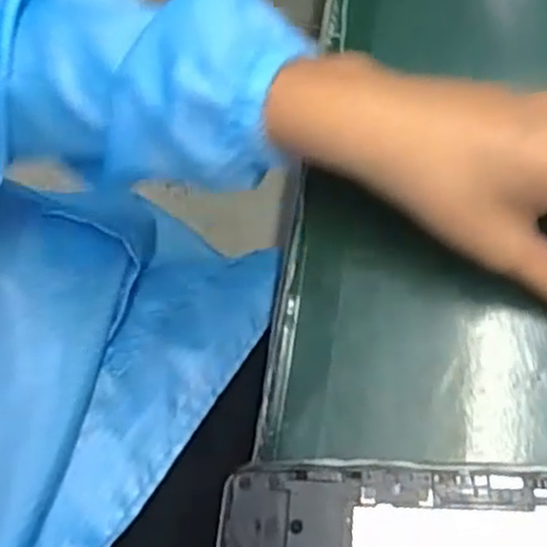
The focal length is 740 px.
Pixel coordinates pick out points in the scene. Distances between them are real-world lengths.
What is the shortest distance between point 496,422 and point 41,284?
0.28 m

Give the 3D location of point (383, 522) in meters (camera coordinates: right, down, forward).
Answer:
(0.041, 0.088, 0.276)

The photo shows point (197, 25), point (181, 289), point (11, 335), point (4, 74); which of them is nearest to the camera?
point (197, 25)

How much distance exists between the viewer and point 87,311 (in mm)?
461

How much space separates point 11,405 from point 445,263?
244 mm

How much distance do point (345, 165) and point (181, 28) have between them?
0.09m

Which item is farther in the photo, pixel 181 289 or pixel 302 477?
pixel 181 289

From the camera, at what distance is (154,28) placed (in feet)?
0.98

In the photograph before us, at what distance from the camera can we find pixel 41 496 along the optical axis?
40.6 centimetres

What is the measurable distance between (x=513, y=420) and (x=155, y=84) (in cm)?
19.8

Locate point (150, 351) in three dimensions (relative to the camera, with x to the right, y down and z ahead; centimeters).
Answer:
(-7.0, 4.4, 46.6)

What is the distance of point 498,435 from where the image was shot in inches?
11.86

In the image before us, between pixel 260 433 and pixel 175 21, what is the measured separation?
0.17 m

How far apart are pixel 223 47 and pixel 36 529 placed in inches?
9.76

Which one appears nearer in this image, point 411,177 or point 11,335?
point 411,177

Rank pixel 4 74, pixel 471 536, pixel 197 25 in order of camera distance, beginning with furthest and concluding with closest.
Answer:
pixel 4 74 > pixel 197 25 > pixel 471 536

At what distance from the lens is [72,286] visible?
463 mm

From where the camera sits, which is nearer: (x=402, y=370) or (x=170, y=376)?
(x=402, y=370)

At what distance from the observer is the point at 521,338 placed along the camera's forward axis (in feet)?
1.02

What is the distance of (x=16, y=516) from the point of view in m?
0.40

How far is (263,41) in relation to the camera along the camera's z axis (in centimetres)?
30.2

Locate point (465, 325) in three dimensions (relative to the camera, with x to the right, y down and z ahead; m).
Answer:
(0.083, 0.022, 0.315)

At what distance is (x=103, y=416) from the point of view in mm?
436
